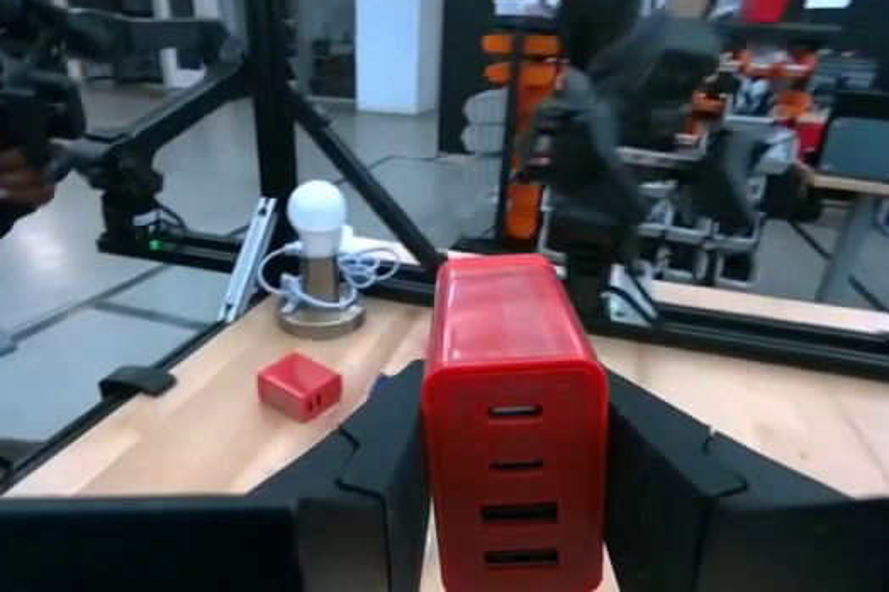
What width must the gripper clear to close on the red charger block located at (299, 385)? Use a full sentence.
The width of the red charger block located at (299, 385) is 2.5 inches.

From this vantage point, how far off is the red charger block located at (299, 385)? Use a full sentence.
In camera coordinates, the red charger block located at (299, 385) has a depth of 17.5 inches.

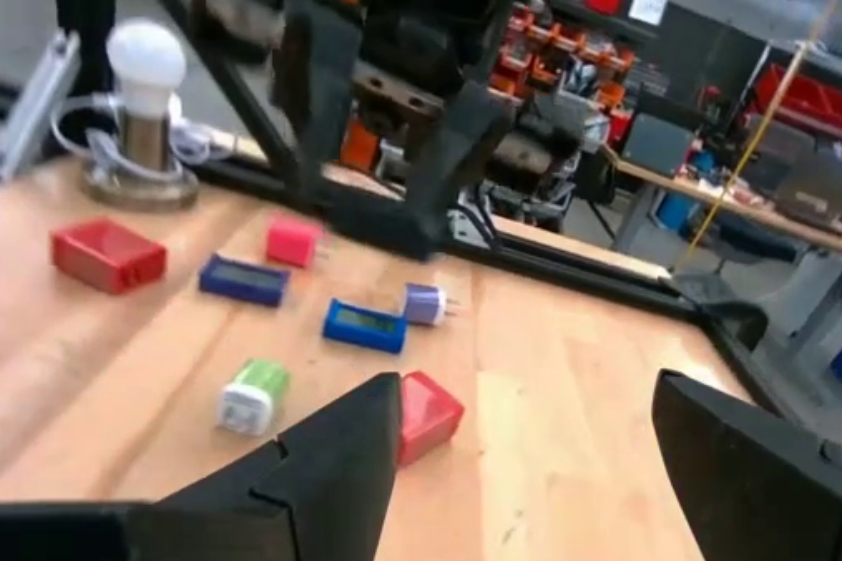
From this vantage point, how far off is the red charger block located at (100, 254)? Use a full sentence.
In camera coordinates, the red charger block located at (100, 254) has a depth of 14.3 inches.

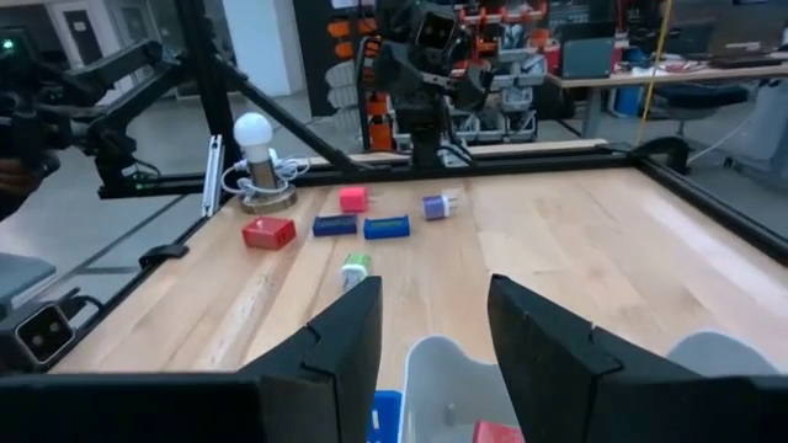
From this vantage point, how far off is the red charger block located at (269, 233)? Use a full sentence.
In camera coordinates, the red charger block located at (269, 233) has a depth of 20.6 inches.

